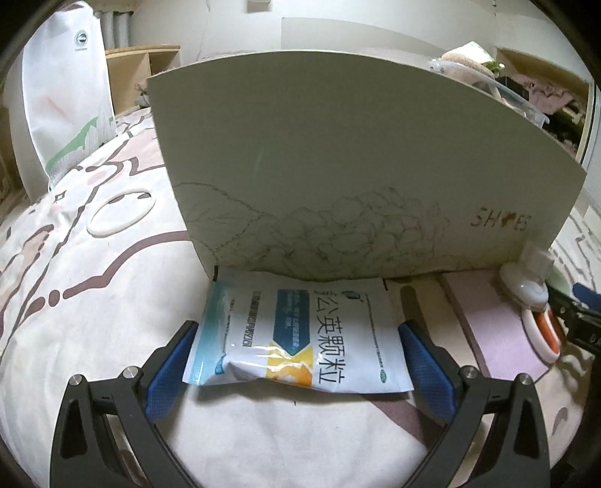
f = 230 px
At what distance from the camera does the white-and-blue foil sachet at column 296, row 337 appear?
The camera is 9.3 cm from the white-and-blue foil sachet at column 296, row 337.
Estimate the distance between the camera and point column 369, row 393.
I'd say 8.1 cm.
Give me the depth of point column 349, row 170.
8.2 cm from the camera.
Please report the distance between the lens and point column 177, row 377.
Somewhere near 7.7 cm.
